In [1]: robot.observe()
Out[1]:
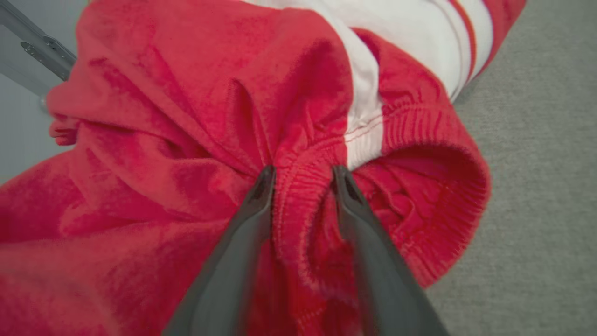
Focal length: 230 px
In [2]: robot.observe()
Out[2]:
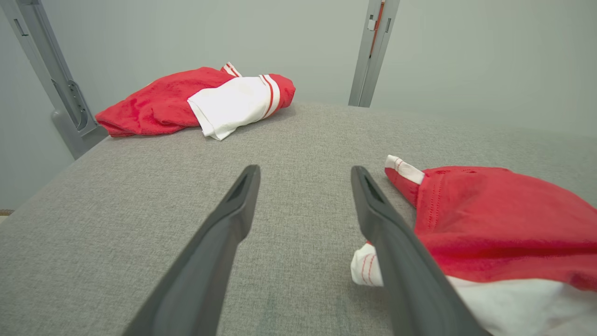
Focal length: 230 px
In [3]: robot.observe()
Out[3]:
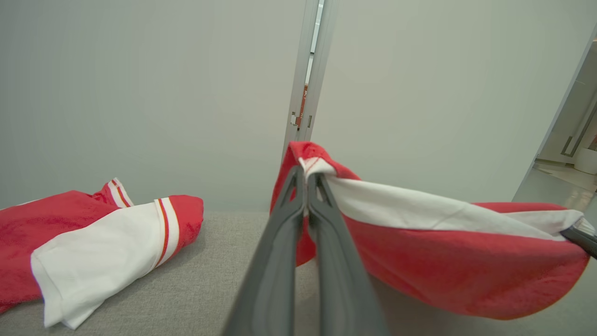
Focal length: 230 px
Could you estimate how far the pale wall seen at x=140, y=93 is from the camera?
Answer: 54.6 cm
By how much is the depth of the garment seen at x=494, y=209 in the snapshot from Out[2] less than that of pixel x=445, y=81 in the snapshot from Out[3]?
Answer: 53.5 cm
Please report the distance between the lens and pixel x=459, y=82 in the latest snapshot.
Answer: 70.4 cm
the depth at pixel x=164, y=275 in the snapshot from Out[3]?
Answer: 24.1 cm
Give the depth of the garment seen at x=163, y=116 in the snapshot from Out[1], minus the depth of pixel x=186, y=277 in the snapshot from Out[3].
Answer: -15.0 cm
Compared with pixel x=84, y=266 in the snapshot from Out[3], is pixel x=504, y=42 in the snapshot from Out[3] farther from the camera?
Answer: yep
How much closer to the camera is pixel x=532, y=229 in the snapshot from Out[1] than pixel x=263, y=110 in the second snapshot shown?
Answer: 23.6 cm
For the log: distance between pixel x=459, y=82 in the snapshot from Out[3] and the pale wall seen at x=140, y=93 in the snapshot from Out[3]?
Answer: 91.2 cm
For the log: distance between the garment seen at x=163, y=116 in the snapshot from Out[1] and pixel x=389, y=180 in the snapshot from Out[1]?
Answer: 10.0 cm
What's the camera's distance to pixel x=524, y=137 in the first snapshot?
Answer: 10.9 cm
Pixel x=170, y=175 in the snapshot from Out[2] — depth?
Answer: 24.5 cm
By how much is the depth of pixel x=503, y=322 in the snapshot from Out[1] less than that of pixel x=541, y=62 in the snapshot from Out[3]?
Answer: 65.7 cm
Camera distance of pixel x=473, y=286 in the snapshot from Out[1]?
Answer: 8.7 cm
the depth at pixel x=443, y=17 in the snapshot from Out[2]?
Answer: 59.2 cm
